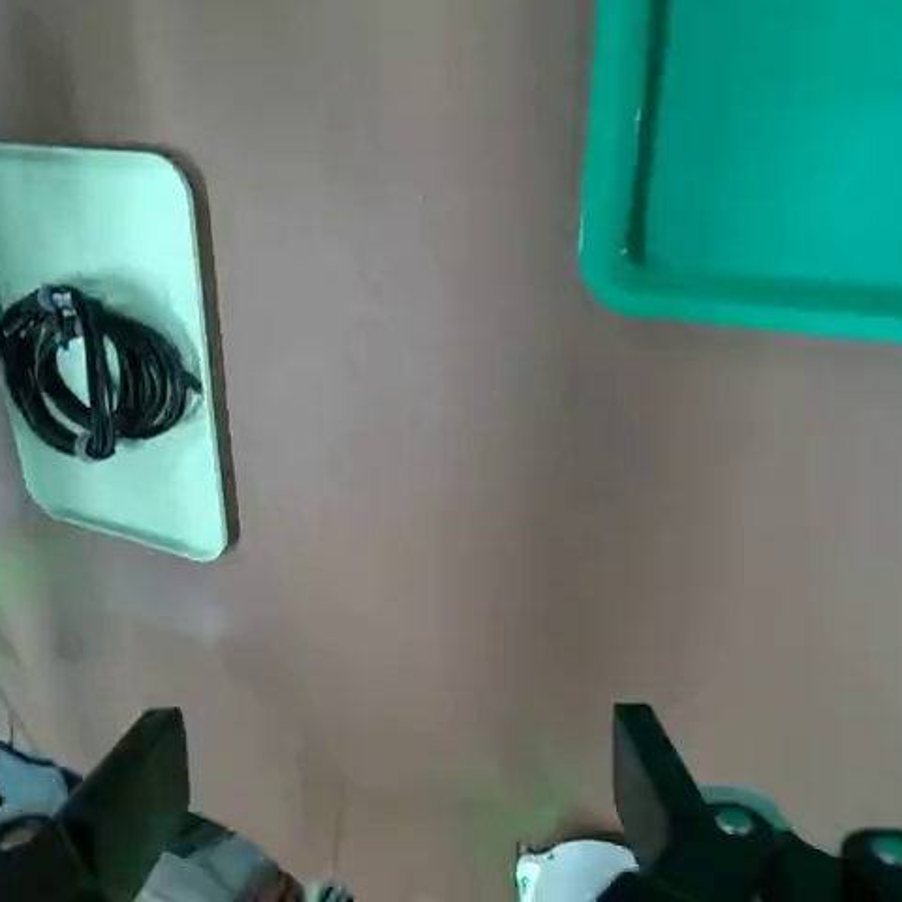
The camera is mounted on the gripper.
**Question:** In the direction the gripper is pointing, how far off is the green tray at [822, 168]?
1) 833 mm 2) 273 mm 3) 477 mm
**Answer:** 2) 273 mm

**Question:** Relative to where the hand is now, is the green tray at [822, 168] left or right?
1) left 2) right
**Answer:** 2) right

